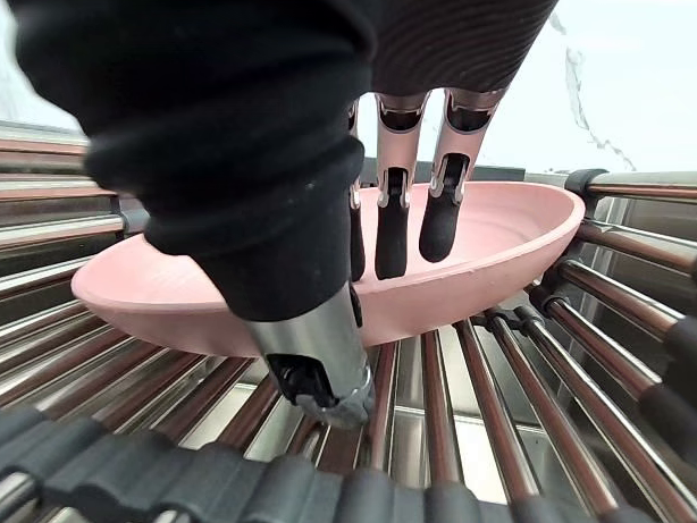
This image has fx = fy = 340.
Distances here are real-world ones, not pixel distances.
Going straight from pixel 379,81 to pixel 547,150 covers 42.7 cm.
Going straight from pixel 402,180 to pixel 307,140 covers 8.8 cm.
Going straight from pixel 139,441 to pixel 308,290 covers 4.6 cm.
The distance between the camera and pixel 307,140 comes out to 5.2 cm.
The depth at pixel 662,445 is 8.7 cm.
